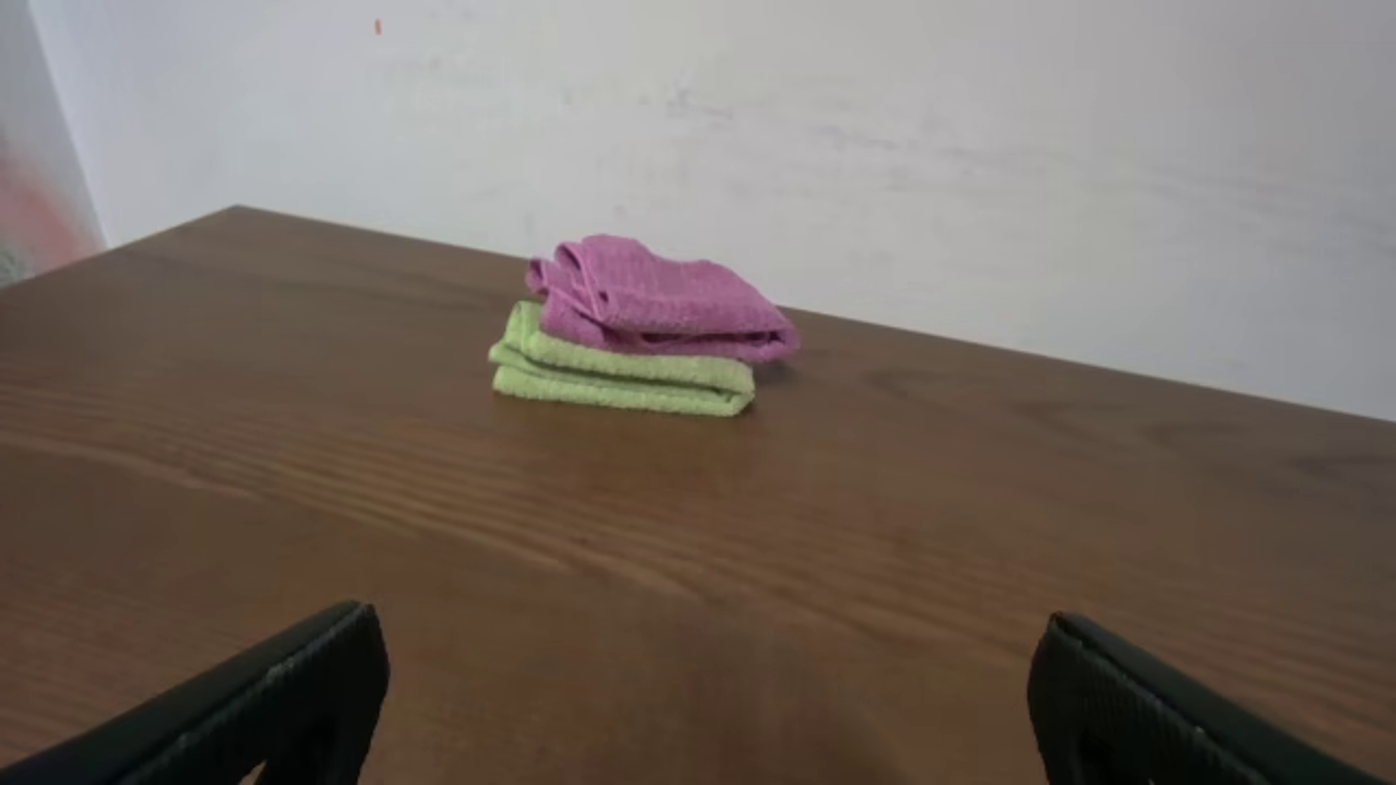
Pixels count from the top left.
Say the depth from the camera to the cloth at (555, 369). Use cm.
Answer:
about 43.6 cm
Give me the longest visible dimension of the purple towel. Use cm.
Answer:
about 15.3 cm
